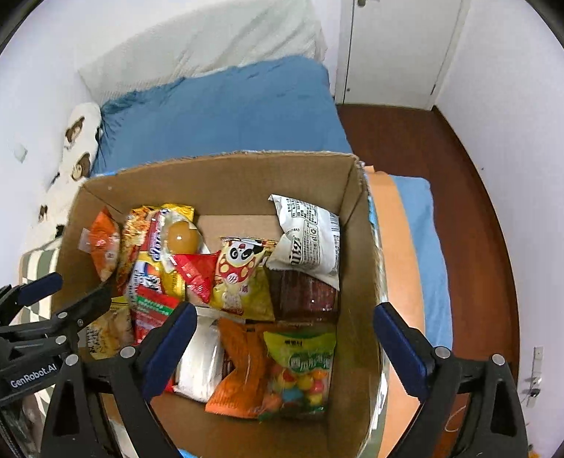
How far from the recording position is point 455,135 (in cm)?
123.8

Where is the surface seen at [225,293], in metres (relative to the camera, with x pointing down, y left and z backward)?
(0.062, 0.055, -0.209)

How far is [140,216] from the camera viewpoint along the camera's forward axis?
24.1cm

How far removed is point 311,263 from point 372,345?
3.24 inches

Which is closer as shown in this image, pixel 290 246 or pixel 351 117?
pixel 290 246

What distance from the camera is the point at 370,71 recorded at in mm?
1178

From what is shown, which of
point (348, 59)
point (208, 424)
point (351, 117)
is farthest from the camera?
point (351, 117)

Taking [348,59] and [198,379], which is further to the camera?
[348,59]

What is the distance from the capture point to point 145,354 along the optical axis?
6.3 cm

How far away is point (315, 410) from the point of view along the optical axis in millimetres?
164

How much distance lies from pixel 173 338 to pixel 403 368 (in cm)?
9.7

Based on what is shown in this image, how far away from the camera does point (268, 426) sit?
0.157m

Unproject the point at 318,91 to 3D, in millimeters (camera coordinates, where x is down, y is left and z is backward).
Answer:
(-606, -160, -861)

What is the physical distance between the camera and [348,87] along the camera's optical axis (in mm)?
1321

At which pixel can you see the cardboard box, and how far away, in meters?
(227, 175), 0.194 meters

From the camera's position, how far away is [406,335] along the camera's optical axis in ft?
0.250

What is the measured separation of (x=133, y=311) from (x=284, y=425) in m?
0.205

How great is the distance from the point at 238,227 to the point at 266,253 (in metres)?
0.069
